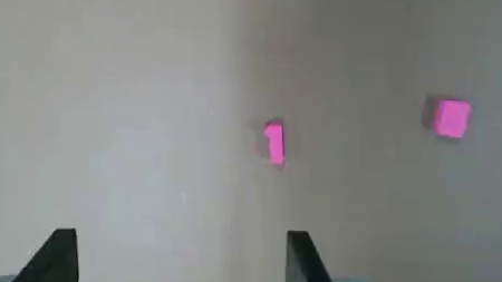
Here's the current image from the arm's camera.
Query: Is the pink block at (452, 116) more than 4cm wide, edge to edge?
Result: no
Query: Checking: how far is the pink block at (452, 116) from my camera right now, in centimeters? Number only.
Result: 39.4
